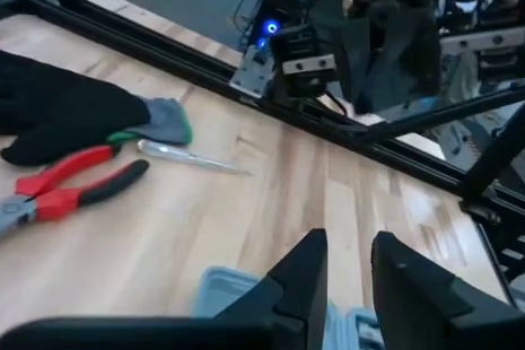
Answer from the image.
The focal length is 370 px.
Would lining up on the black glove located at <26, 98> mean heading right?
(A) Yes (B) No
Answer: (B) No
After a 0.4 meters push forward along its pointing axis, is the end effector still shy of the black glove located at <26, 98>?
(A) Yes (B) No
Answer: (B) No
